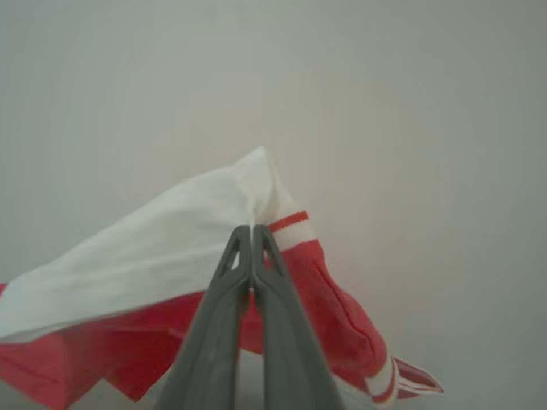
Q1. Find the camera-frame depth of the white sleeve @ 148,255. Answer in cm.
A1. 13.5

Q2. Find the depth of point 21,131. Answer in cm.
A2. 44.0

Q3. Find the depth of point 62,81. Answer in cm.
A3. 39.7

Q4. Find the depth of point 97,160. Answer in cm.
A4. 42.9

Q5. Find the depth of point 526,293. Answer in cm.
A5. 26.9

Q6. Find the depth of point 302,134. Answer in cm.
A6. 31.7

